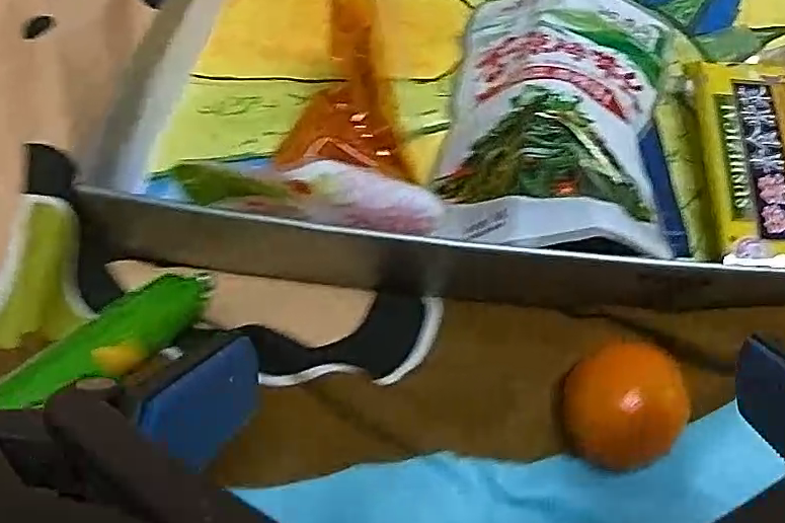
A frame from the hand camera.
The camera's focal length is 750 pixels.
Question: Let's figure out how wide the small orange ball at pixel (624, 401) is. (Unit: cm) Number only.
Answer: 3.3

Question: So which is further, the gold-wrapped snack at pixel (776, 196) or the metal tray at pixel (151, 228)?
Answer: gold-wrapped snack

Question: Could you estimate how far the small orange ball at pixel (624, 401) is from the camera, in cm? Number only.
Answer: 18.0

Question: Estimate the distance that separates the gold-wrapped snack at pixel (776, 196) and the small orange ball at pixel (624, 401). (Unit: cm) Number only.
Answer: 10.8

